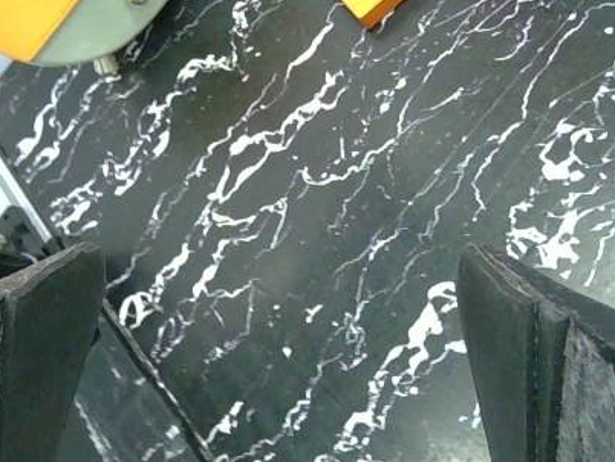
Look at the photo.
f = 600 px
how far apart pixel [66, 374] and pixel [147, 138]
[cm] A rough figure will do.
46 centimetres.
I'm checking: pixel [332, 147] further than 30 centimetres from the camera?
Yes.
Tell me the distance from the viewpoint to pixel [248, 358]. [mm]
462 millimetres.
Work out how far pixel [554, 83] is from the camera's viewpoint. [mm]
400 millimetres.
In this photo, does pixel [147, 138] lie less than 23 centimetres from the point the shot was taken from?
No.
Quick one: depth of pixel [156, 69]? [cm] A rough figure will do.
58 centimetres.
